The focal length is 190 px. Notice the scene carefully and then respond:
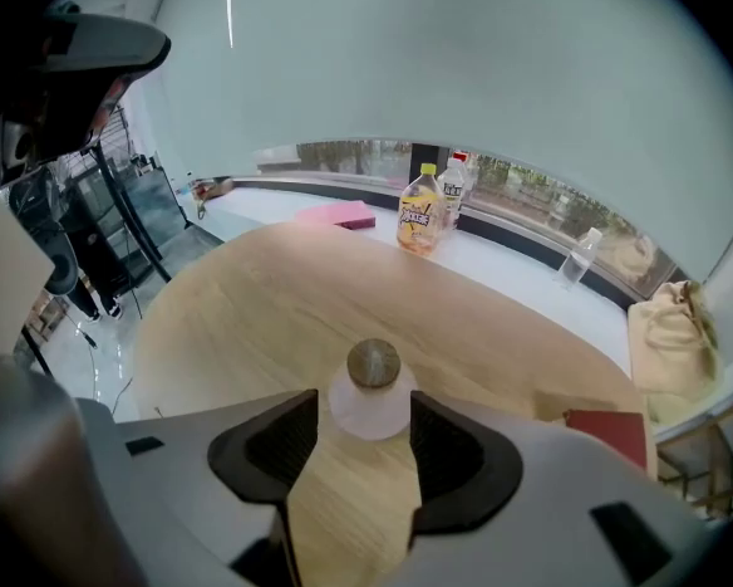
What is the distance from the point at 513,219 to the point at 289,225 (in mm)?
696

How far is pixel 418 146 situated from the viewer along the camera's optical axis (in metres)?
0.419

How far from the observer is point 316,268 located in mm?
324

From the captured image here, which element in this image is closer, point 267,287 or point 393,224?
point 267,287

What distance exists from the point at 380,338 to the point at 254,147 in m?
1.083

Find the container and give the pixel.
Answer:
(370, 401)

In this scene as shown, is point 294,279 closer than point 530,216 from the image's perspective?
Yes

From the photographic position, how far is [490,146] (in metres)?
0.308

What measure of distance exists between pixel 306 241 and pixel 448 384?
0.364m

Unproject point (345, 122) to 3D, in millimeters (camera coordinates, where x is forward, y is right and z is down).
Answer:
(446, -59, -500)

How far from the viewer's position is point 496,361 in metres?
0.197

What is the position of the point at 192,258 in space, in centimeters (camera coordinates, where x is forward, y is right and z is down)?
(156.2, -182.4, -38.0)

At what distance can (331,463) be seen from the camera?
0.132 m

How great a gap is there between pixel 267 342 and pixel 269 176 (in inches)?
43.99

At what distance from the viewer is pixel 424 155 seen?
0.427m

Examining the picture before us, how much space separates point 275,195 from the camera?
87.0cm

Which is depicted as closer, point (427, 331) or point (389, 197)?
point (427, 331)

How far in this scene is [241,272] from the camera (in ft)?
1.063

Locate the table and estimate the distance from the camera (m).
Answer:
(261, 293), 0.283 m
